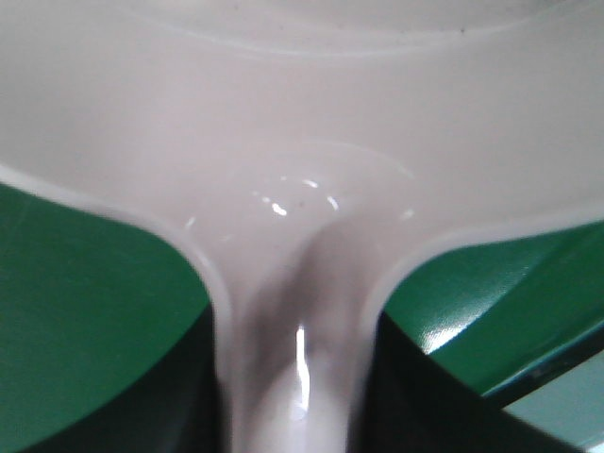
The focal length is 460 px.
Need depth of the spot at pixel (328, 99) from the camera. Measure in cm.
12.0
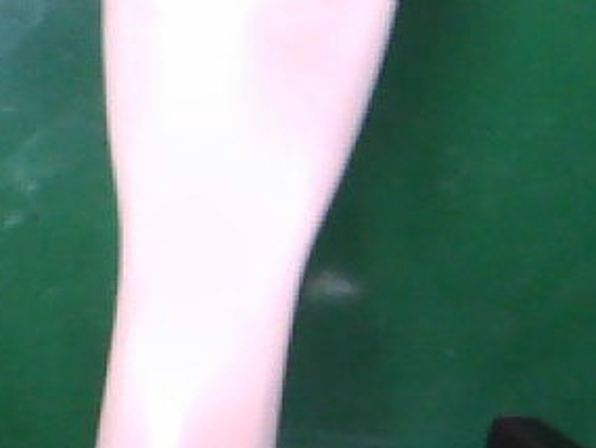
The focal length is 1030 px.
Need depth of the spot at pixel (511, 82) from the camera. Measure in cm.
18.3
